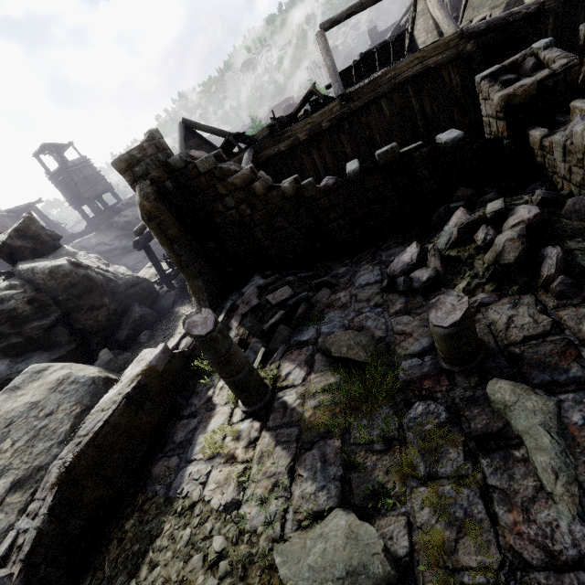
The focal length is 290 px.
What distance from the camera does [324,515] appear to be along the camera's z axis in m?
3.83

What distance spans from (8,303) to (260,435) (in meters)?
11.4

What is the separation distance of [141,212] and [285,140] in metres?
7.96

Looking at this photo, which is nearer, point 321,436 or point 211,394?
point 321,436

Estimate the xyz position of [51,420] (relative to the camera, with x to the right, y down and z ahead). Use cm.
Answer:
(-578, 308, 702)

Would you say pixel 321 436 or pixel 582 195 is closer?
pixel 321 436

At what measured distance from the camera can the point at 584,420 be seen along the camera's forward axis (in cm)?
330

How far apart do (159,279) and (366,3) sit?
1693cm

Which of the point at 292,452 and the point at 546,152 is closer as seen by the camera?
the point at 292,452

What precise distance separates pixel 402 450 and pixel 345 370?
1810mm

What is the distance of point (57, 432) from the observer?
6812 mm

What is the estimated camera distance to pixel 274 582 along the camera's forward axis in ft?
11.4

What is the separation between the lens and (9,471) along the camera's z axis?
20.3 ft

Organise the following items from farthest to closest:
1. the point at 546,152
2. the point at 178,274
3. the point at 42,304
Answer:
the point at 178,274
the point at 42,304
the point at 546,152

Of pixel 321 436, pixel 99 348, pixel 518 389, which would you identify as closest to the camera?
pixel 518 389

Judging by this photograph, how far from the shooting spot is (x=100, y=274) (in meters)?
12.8

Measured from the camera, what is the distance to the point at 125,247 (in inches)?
1098

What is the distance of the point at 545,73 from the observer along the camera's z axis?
242 inches

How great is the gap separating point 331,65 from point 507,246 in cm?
1288

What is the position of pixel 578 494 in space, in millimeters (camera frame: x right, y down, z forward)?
(2817, 1988, 2885)

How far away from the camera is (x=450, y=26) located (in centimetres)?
1115

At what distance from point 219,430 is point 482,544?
446 cm

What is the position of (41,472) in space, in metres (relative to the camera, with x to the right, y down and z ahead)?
(-5.34, 3.82, 6.22)
